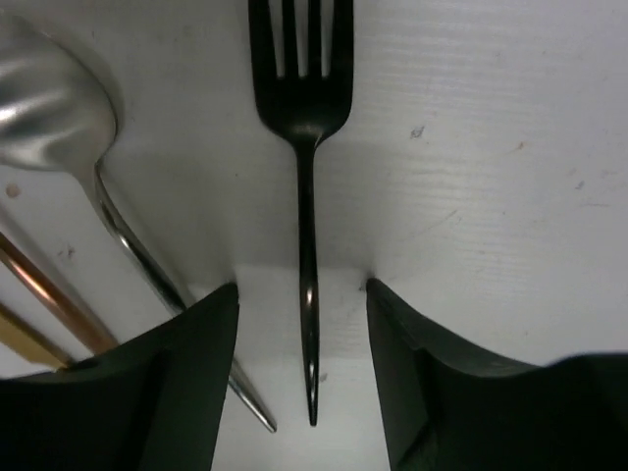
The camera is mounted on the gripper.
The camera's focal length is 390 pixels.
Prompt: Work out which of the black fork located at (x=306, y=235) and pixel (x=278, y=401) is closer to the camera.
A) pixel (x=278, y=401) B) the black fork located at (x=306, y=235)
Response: B

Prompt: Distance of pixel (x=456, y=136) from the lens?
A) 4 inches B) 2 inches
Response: A

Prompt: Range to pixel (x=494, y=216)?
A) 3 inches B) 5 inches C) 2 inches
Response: B

